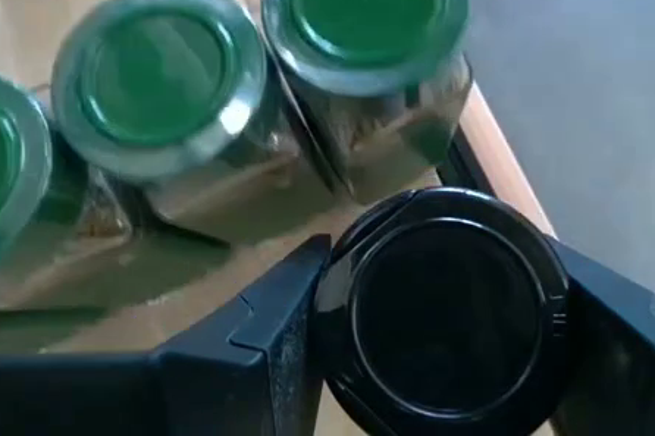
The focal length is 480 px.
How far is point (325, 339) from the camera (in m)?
0.08
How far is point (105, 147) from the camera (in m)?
0.09
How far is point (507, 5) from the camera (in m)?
1.20
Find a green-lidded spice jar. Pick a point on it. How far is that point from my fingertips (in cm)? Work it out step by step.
Where the fingertips would meet: at (433, 258), depth ≈ 10.9 cm
Green-lidded spice jar: at (176, 118), depth ≈ 9.3 cm
Ahead = object depth - fingertip depth = 9.3 - 10.9 = -1.6 cm
Right of the fingertips ≈ -5.2 cm
Down from the fingertips ≈ -3.0 cm
Total distance = √(ahead² + right² + down²) = √((-1.6)² + (-5.2)² + (-3.0)²) = 6.2 cm
